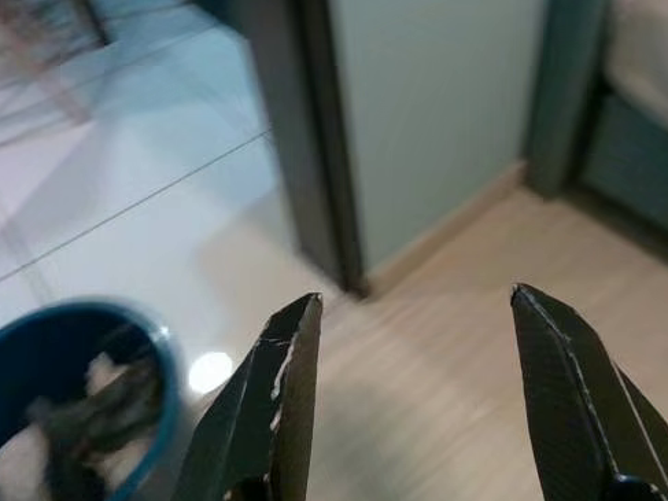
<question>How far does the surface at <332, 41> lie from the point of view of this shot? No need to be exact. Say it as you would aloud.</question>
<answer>Five hundred ninety-four millimetres</answer>
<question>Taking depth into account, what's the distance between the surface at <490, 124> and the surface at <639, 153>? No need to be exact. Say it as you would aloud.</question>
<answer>Two hundred forty-six millimetres</answer>
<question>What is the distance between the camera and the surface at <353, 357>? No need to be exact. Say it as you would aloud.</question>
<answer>Nine hundred thirty-eight millimetres</answer>
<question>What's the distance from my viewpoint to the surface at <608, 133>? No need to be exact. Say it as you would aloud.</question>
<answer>Eight hundred ninety millimetres</answer>
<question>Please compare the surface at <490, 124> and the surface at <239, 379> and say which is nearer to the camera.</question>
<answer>The surface at <239, 379></answer>
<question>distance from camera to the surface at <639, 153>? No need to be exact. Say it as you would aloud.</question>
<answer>Eight hundred sixty-two millimetres</answer>
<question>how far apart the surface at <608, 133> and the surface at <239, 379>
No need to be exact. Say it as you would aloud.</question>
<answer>Nine hundred fifty-seven millimetres</answer>
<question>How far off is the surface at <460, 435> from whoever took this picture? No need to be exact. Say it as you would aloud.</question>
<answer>Eight hundred forty-one millimetres</answer>
